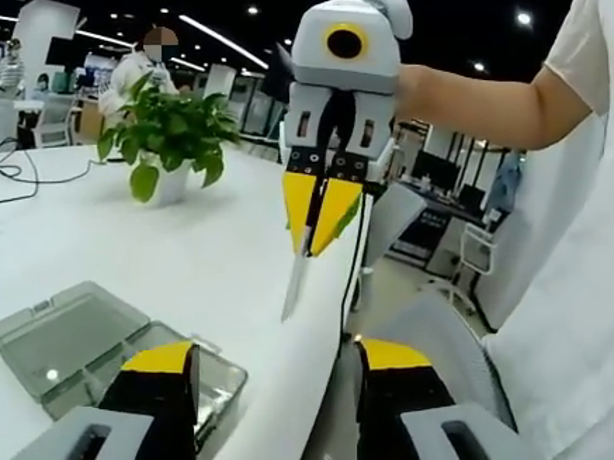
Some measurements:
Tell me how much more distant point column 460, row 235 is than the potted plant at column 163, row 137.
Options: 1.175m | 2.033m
2.033m
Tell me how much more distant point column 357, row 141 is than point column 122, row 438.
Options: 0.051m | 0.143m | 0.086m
0.143m
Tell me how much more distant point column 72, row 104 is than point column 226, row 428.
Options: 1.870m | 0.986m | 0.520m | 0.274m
1.870m
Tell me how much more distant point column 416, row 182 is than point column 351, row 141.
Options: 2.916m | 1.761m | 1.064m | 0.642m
2.916m
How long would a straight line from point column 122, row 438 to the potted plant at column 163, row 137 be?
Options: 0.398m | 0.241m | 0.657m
0.657m
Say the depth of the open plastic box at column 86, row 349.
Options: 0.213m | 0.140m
0.213m
